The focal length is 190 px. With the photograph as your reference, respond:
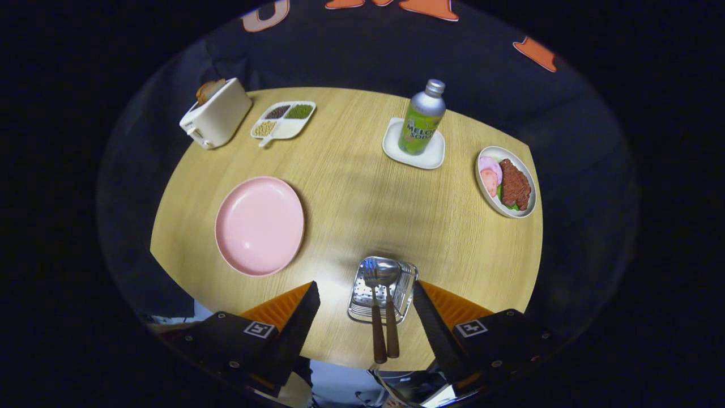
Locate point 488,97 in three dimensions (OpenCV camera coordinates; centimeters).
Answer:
(37.0, -39.7, 36.2)

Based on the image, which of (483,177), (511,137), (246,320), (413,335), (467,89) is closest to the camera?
(246,320)

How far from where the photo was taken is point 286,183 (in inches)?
12.27

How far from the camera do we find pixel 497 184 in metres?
0.336

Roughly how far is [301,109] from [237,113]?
0.656ft

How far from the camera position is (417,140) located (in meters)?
0.309

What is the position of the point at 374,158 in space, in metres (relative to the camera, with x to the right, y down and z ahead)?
(0.015, -0.123, 0.366)

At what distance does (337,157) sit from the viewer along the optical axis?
1.199 ft

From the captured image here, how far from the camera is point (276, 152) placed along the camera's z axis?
14.50 inches

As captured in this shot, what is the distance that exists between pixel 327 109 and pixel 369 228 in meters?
0.372

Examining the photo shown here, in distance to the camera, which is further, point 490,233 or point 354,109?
point 354,109

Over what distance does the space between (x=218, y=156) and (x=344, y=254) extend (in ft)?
1.488

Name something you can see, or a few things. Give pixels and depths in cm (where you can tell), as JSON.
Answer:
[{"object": "round wooden table", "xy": [362, 187], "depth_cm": 34.6}, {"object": "pink plate", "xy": [259, 225], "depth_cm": 31.2}, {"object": "toaster", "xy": [217, 113]}, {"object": "spoon", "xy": [389, 311]}, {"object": "wire cutlery holder", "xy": [404, 294]}, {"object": "soda bottle", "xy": [422, 117], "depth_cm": 24.9}]

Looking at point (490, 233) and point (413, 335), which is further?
point (490, 233)

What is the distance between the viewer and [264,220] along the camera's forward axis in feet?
1.035

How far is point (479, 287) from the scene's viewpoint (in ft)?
0.923

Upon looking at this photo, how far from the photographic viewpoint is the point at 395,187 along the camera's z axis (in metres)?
0.347

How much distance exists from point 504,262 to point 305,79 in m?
0.896
